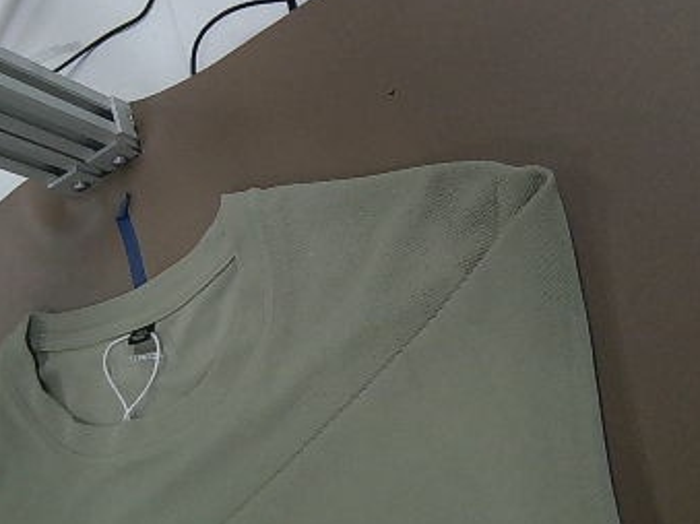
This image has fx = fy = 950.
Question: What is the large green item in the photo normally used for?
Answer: Wearing on the upper body

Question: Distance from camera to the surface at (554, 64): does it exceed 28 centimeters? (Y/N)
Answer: Y

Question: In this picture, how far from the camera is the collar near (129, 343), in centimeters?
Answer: 55.3 centimeters

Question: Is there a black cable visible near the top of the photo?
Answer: Yes, there is

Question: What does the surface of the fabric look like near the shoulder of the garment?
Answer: It has a fine ribbed texture of thin lines.

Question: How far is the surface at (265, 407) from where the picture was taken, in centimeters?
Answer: 49.9 centimeters

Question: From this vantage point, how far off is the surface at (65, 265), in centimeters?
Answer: 59.2 centimeters

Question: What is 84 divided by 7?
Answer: 12

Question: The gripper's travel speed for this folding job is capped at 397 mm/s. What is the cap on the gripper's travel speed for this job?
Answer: 397 mm/s

